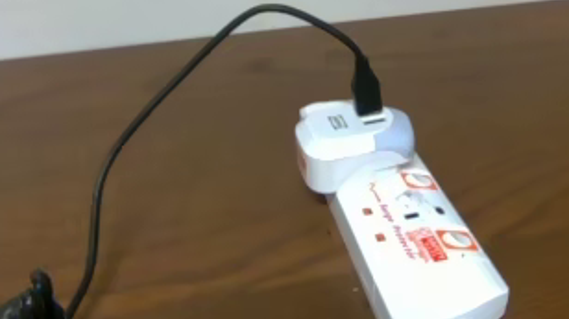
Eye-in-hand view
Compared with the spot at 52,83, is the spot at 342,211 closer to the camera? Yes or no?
yes
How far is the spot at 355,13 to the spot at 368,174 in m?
about 0.317 m
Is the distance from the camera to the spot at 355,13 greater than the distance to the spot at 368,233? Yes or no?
yes
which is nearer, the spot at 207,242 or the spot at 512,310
the spot at 512,310
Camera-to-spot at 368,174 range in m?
about 0.350 m
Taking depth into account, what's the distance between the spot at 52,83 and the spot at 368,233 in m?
about 0.348 m
